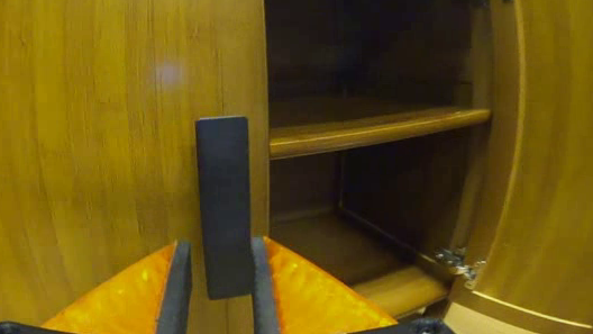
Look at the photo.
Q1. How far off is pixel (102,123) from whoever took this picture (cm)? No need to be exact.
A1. Around 19 cm.

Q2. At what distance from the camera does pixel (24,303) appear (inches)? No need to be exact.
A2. Around 8 in.

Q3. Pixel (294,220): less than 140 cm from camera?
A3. Yes.

